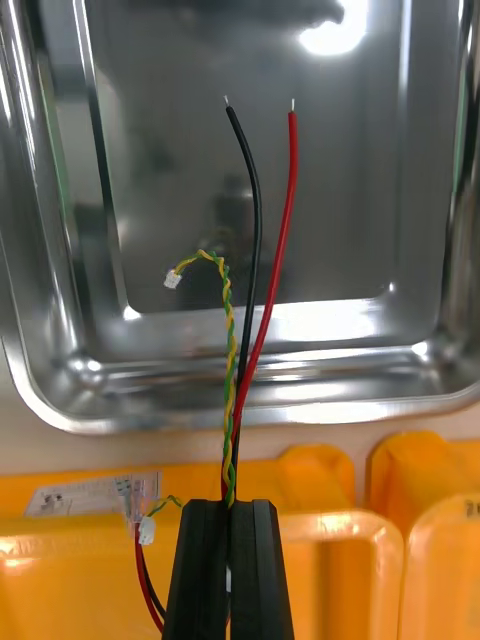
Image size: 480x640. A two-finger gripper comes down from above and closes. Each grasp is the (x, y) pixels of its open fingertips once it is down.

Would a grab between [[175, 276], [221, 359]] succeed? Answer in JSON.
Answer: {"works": false, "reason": "finger_hits_object"}

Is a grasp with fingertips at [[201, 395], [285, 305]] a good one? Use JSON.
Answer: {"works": true}

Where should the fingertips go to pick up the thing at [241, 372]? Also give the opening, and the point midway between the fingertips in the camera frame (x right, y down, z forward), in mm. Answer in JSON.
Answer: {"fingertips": [[208, 309], [284, 392]], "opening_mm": 47, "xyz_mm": [6, 13, 158]}

